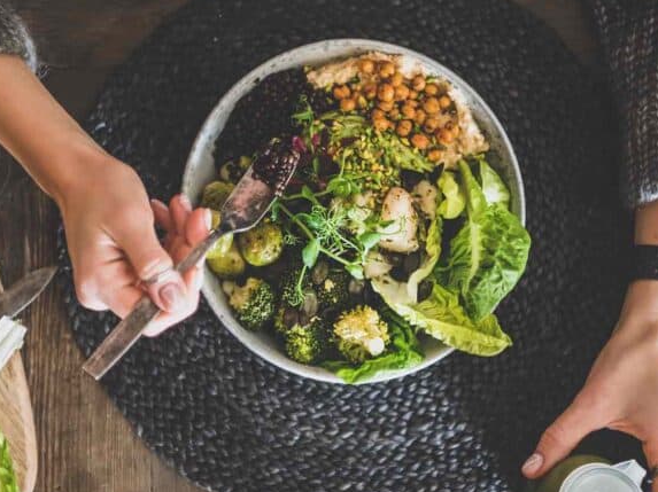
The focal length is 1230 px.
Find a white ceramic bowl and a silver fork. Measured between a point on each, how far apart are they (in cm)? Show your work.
White ceramic bowl: pixel (209, 173), depth: about 78.6 cm
Silver fork: pixel (230, 221), depth: about 74.6 cm
Difference across the image: about 3.6 cm
Depth difference = 78.6 - 74.6 = 4.0 cm
Distance = sqrt(difference across the image^2 + depth difference^2) = sqrt(3.6^2 + 4.0^2) = 5.4 cm
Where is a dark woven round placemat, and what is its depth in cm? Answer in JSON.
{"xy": [423, 410], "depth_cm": 81.4}
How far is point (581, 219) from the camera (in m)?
0.828
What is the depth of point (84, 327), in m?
0.814
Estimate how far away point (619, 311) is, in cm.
82.5
